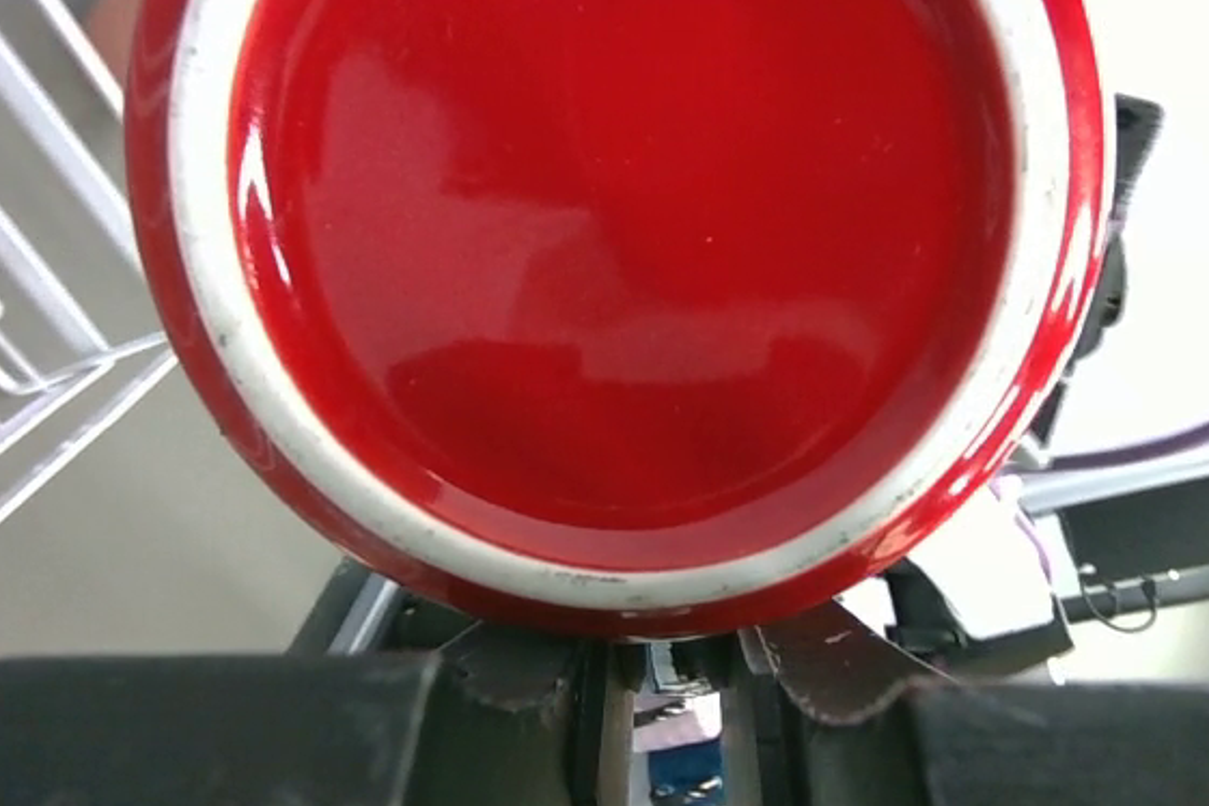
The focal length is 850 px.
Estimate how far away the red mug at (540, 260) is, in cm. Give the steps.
Physical size ≈ 8.4 cm
Edges: (145, 260), (1098, 260)
Apparent size = 1098 - 145 = 953 px
Depth = focal length · physical size / apparent size = 850 · 8.4 / 953 = 7.5 cm
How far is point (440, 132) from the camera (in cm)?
7.9
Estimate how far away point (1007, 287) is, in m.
0.070
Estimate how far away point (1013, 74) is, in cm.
6.6
